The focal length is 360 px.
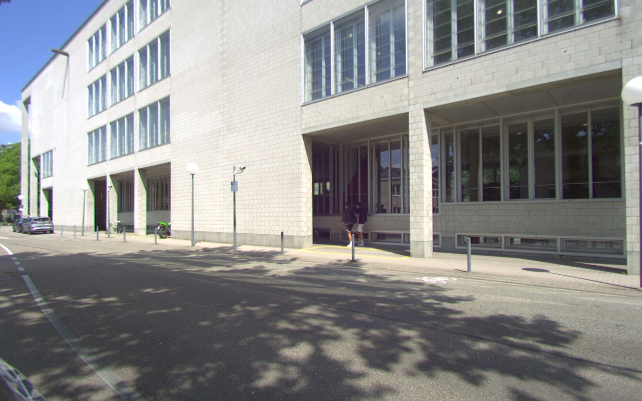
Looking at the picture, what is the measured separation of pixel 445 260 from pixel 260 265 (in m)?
5.79

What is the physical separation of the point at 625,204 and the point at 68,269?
16.0 m

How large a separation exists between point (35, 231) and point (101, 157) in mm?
8660

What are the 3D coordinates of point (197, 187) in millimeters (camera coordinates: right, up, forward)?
(-7059, 717, 20427)

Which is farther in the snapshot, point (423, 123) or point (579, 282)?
point (423, 123)

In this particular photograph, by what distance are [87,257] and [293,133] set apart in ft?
30.7

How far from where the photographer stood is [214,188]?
19.4 meters

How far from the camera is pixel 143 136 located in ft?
85.4

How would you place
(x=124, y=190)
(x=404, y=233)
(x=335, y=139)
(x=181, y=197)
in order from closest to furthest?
(x=404, y=233)
(x=335, y=139)
(x=181, y=197)
(x=124, y=190)

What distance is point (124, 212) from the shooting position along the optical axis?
110ft

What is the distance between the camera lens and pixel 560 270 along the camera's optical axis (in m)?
9.21

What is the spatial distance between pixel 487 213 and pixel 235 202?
1145 centimetres

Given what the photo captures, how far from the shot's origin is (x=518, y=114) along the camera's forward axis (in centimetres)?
1247

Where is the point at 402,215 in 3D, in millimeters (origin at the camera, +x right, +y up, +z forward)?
(3346, -580, 15103)

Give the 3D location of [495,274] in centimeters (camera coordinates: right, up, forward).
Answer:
(414, -172, 871)

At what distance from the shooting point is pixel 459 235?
1365 centimetres

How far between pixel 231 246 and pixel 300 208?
4.85 meters

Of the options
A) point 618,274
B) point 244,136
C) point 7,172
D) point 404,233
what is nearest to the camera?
point 618,274

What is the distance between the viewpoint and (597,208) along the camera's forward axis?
36.2ft

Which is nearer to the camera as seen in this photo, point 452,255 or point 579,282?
point 579,282

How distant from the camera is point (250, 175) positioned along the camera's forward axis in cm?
1741

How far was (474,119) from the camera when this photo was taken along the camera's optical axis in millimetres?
13413

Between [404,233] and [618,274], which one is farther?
[404,233]
